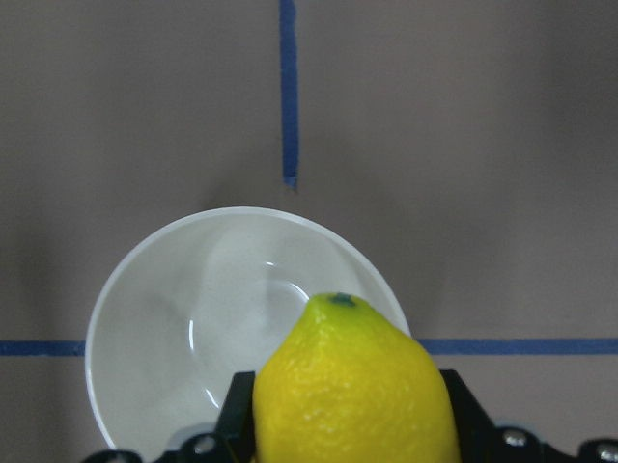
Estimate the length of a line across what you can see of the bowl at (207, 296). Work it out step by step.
Actual size ≈ 14.1 cm
Edge pixels: (86, 379), (353, 246)
Size in the image = √((353 − 86)² + (379 − 246)²) = 298 px
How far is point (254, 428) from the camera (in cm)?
13.1
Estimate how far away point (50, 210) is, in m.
0.276
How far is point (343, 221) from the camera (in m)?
0.266
